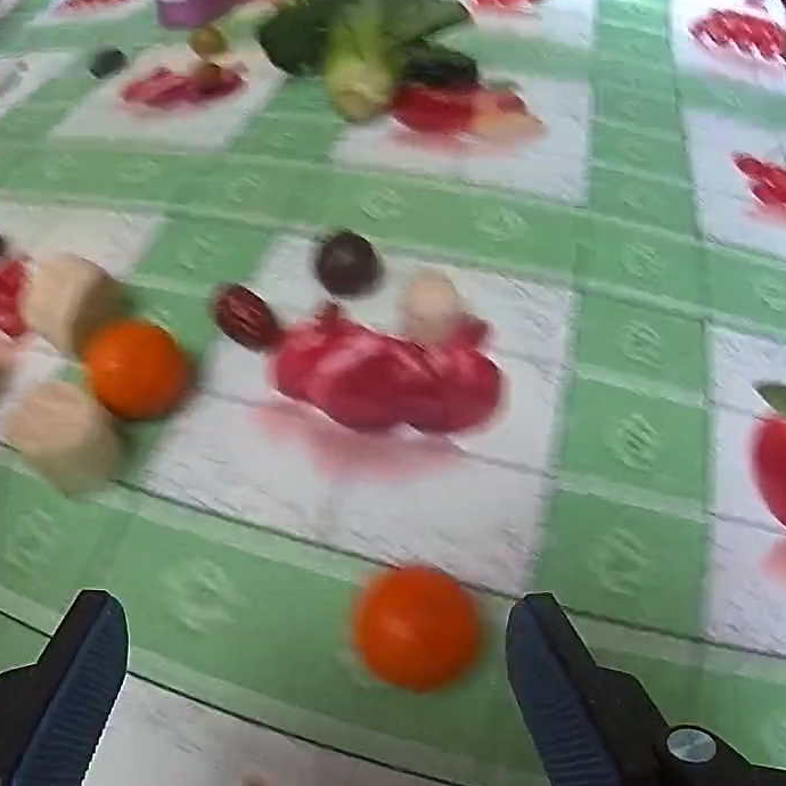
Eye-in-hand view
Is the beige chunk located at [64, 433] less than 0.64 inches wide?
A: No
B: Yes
A

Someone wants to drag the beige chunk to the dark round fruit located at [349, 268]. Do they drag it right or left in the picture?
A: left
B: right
B

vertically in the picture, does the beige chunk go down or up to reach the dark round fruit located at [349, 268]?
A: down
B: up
B

